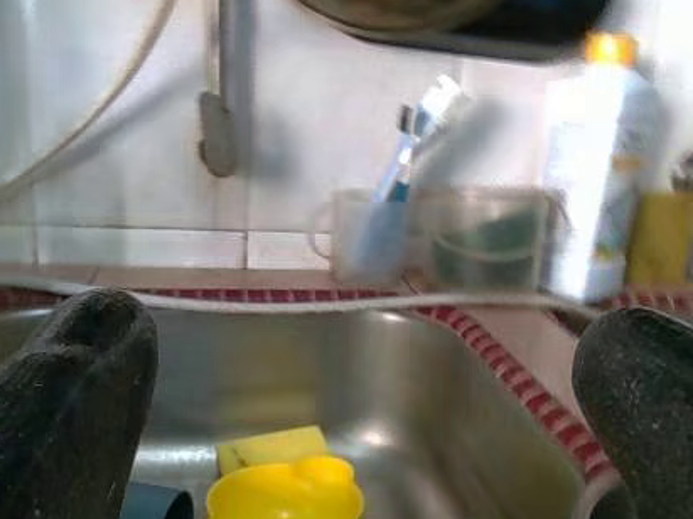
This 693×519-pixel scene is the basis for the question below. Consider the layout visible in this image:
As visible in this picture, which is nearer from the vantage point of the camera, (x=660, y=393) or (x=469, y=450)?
(x=660, y=393)

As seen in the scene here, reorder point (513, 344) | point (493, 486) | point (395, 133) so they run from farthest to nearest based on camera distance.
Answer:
point (395, 133) > point (513, 344) > point (493, 486)

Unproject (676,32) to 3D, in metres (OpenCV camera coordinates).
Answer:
(0.316, -0.217, 0.665)

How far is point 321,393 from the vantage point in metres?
0.596

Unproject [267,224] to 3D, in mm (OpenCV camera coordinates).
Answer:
(-76, -33, 638)

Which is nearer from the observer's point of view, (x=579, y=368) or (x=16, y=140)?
(x=579, y=368)

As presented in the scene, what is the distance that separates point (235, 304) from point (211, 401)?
0.305 ft

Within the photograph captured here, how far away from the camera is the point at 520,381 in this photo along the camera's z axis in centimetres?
45.1

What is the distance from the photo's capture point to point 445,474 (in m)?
0.532

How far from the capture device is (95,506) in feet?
0.252

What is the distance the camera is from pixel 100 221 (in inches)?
23.94

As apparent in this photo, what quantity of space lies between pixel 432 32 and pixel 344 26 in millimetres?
75

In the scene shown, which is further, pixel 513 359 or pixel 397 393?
pixel 397 393

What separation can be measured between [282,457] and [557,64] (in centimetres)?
43.8

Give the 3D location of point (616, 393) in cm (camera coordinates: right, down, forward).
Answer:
(3.6, 1.8, 9.3)

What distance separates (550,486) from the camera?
1.280 feet

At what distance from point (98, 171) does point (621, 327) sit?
57.0cm

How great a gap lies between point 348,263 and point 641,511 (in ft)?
1.711

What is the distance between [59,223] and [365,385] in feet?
1.016

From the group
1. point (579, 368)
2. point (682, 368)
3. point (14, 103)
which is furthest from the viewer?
point (14, 103)

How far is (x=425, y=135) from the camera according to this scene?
0.560m

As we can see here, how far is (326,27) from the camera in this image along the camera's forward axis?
0.600m

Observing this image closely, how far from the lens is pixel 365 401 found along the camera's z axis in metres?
0.598
